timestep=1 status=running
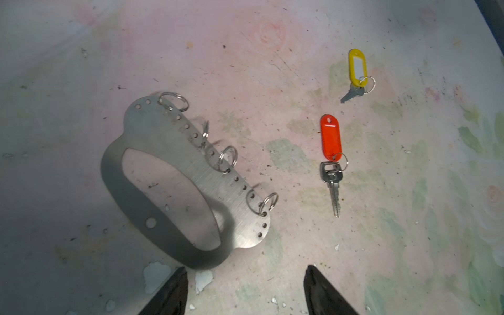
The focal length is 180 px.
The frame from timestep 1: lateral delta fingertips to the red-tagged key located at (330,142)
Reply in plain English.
The off-center distance of the red-tagged key located at (330,142) from the gripper centerline is 9.2 cm right.
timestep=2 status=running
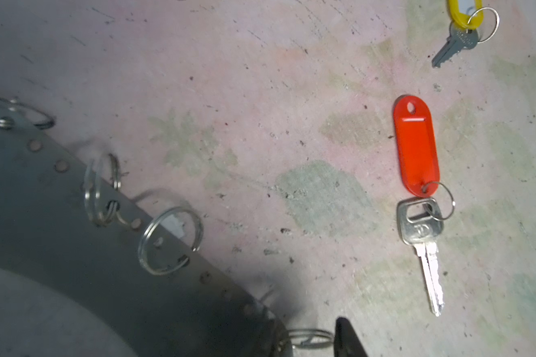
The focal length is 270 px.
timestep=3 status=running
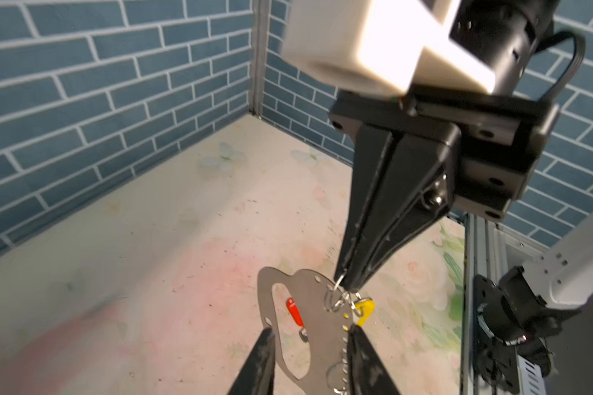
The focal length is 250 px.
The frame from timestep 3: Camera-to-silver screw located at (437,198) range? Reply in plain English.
From where the picture was taken, the silver screw located at (437,198) is about 12.9 cm away.
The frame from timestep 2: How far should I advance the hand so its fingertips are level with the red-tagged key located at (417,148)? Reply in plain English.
The fingertips would draw level with the red-tagged key located at (417,148) after a forward move of 6.5 cm.
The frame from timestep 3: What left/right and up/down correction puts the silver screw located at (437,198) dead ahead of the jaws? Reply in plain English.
You point straight at the silver screw located at (437,198) after moving 6.7 cm right and 2.7 cm up.
